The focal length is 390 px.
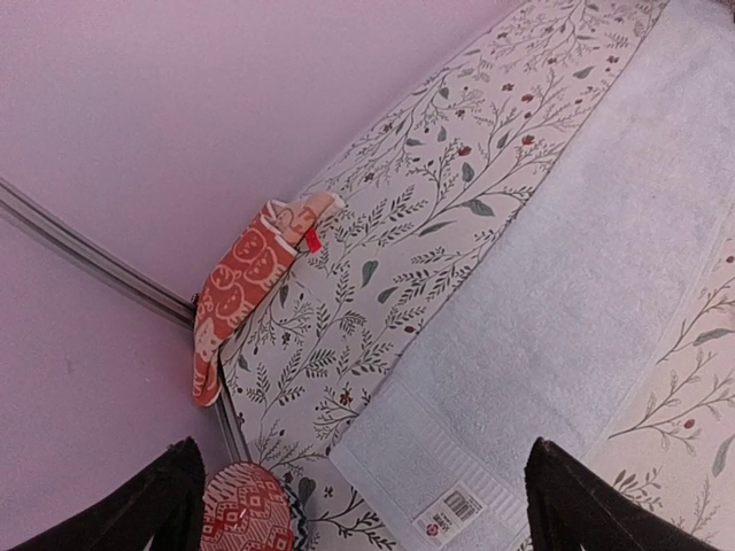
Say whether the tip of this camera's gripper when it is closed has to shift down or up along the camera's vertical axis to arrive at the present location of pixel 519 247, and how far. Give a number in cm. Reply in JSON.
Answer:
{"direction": "up", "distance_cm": 7.1}

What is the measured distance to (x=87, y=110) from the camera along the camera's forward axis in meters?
0.371

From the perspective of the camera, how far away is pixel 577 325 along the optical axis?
0.855 feet

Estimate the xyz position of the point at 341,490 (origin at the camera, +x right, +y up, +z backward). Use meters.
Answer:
(-0.019, -0.186, -0.295)

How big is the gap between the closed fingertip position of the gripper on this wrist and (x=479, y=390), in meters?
0.210

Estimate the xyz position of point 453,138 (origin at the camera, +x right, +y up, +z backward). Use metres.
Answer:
(0.105, 0.156, -0.438)

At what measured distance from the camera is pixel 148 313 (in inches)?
20.64

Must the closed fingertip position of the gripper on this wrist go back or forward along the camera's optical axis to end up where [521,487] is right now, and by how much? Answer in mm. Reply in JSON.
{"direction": "forward", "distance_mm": 132}

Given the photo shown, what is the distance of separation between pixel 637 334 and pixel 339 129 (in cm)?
47.0

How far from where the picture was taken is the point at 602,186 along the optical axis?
30.1 centimetres

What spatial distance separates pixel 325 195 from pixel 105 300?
1.092 feet

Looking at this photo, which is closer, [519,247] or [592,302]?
[592,302]

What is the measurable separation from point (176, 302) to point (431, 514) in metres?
0.488

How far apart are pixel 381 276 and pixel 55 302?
15.10 inches

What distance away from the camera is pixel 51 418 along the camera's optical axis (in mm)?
260

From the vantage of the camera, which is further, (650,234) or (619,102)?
(619,102)

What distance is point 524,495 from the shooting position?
222 millimetres

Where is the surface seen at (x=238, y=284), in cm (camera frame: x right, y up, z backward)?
(-15.3, -1.7, -46.2)

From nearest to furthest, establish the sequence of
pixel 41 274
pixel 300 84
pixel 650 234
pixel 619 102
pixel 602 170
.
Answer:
pixel 650 234 < pixel 602 170 < pixel 619 102 < pixel 41 274 < pixel 300 84

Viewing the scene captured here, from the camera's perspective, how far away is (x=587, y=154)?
0.325m

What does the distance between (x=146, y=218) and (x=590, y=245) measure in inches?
20.98

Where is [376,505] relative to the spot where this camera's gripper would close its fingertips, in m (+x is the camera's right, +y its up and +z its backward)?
(0.009, -0.135, -0.179)

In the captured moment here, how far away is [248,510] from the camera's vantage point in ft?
1.015

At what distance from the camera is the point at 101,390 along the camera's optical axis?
0.343 metres

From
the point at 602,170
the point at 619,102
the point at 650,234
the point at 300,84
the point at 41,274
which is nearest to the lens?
the point at 650,234

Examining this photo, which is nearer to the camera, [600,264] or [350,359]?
[600,264]

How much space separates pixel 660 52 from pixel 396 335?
1.490ft
